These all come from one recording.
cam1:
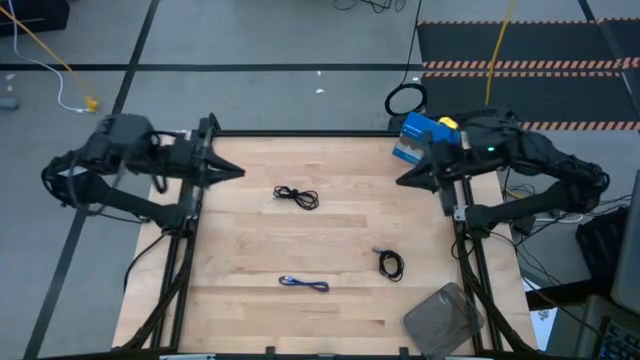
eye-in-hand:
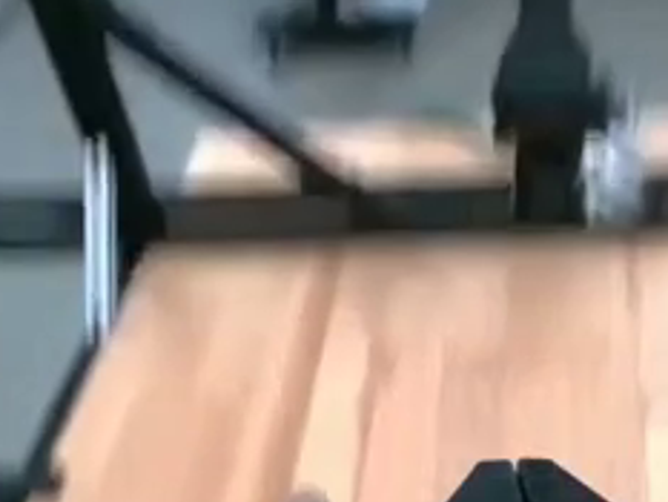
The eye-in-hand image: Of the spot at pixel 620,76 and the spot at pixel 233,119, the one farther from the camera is the spot at pixel 620,76.
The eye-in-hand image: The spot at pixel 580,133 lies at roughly 71.8 centimetres from the camera.
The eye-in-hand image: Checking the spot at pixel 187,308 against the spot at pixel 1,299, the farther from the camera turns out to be the spot at pixel 1,299.
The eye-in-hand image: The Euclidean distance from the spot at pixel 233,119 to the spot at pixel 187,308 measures 15.8 centimetres.
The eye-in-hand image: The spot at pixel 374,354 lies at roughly 69.9 centimetres from the camera.
